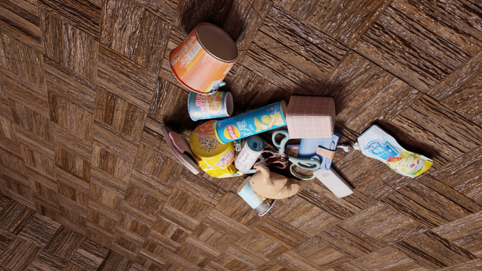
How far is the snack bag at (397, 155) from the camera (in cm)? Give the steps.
Edge pixels: (361, 133), (423, 172)
True span across the line of sight: about 19.4 cm
Span in the image = sqrt((423 - 361)^2 + (172 - 133)^2) = 73 px
Focal length: about 350 px
Distance = focal length * true span / span in the image = 350 * 19.4 / 73 = 93.0 cm
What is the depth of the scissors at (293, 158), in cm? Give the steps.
Edge pixels: (274, 131), (315, 169)
True span across the line of sight: about 16.3 cm
Span in the image = sqrt((315 - 274)^2 + (169 - 131)^2) = 56 px
Distance = focal length * true span / span in the image = 350 * 16.3 / 56 = 101.9 cm
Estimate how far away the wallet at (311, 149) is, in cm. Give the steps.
Edge pixels: (336, 130), (323, 169)
True span across the line of sight: about 11.7 cm
Span in the image = sqrt((336 - 323)^2 + (169 - 130)^2) = 41 px
Distance = focal length * true span / span in the image = 350 * 11.7 / 41 = 99.9 cm
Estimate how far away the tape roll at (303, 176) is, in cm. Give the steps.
Edge pixels: (290, 165), (314, 177)
True span across the line of sight: about 8.8 cm
Span in the image = sqrt((314 - 290)^2 + (177 - 165)^2) = 27 px
Distance = focal length * true span / span in the image = 350 * 8.8 / 27 = 114.1 cm
